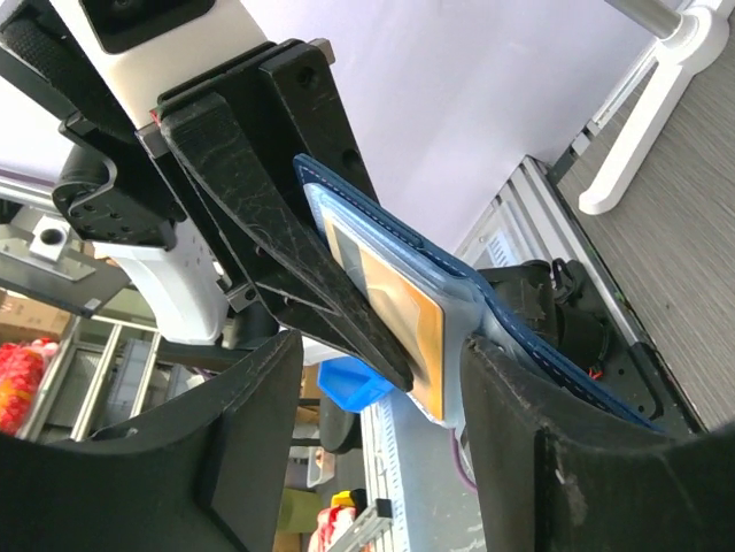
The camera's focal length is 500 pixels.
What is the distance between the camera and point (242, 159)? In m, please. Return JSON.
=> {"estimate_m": 0.169}
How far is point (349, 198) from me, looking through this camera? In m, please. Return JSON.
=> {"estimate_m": 0.154}
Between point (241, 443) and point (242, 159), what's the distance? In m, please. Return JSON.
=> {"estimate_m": 0.108}
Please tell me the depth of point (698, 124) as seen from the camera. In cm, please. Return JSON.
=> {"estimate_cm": 45.3}
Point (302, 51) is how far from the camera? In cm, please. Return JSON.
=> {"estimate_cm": 17.1}
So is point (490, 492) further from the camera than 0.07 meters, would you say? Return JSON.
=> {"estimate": true}
